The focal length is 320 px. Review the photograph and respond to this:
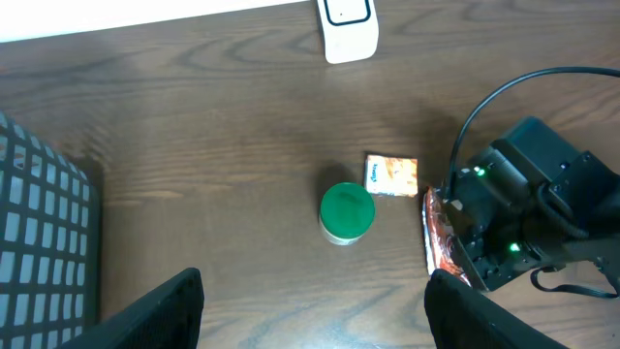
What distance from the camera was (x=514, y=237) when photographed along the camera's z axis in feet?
0.956

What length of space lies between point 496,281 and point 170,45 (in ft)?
2.002

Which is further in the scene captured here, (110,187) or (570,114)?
(570,114)

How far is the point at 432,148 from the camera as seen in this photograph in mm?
494

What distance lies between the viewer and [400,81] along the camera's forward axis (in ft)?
1.755

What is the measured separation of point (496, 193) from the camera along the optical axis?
27.7cm

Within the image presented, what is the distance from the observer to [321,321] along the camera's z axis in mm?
411

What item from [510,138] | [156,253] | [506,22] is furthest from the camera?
[506,22]

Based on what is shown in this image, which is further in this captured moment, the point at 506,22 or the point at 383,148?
the point at 506,22

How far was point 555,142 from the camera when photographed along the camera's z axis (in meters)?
0.245

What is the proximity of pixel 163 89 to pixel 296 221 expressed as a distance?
0.321m

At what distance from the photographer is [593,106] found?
52.2 cm

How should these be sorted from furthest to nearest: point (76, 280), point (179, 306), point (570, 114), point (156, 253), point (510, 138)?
point (570, 114)
point (156, 253)
point (76, 280)
point (510, 138)
point (179, 306)

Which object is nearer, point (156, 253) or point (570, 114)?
point (156, 253)

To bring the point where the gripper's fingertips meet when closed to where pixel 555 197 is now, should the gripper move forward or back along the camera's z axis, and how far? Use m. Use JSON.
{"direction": "forward", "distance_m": 0.139}

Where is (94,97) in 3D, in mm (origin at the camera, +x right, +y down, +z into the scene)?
(-366, -130, 523)

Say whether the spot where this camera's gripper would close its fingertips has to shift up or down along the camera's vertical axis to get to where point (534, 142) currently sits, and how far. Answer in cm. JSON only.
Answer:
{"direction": "up", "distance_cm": 6.0}

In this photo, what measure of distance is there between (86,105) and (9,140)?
248mm

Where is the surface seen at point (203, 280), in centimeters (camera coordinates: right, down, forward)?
(-14.7, 14.4, 42.6)

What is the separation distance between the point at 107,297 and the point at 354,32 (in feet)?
1.712

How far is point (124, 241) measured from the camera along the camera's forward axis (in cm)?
44.3

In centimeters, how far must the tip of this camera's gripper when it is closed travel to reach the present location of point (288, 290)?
35.1

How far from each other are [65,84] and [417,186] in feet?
1.990

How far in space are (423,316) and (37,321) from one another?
430 millimetres

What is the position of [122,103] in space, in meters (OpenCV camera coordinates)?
(-0.316, -0.119, 0.520)

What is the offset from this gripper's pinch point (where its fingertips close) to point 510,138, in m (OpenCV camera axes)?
(0.159, -0.063, 0.154)

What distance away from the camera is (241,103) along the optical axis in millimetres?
519
